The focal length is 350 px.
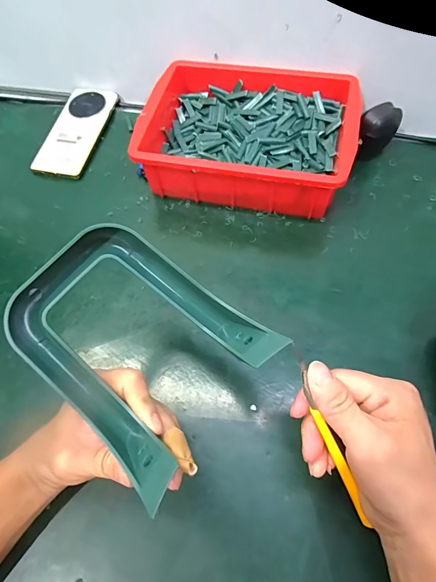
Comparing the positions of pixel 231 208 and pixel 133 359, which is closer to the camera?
pixel 133 359

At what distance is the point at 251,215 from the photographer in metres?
0.428

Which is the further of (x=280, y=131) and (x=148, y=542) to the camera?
(x=280, y=131)

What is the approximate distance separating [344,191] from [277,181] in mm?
115

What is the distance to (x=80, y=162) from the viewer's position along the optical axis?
1.580ft

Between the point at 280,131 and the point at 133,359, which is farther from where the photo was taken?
the point at 280,131

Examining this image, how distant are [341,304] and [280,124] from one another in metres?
0.247

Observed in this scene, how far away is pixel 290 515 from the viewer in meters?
0.284

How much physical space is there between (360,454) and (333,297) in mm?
198

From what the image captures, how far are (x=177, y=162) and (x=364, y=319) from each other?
10.44 inches

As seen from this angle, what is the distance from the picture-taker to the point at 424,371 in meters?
0.326

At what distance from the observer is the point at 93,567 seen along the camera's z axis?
0.923ft

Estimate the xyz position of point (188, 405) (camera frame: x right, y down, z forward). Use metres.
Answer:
(-0.028, 0.110, 0.332)

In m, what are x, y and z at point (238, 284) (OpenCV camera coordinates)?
(0.023, -0.007, 0.385)

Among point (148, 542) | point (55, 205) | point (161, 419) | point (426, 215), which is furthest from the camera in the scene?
point (55, 205)

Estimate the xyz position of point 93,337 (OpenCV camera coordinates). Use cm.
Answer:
(-13.2, 5.0, 36.8)

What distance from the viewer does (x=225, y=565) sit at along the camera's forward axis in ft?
0.886

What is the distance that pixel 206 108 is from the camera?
1.560 feet

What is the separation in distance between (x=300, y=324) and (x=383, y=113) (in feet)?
0.904

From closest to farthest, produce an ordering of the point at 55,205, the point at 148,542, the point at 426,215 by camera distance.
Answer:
1. the point at 148,542
2. the point at 426,215
3. the point at 55,205

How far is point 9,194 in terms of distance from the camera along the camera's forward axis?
47.7 cm

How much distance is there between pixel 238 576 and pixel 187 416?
12.7 centimetres

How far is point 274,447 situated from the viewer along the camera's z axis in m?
0.311
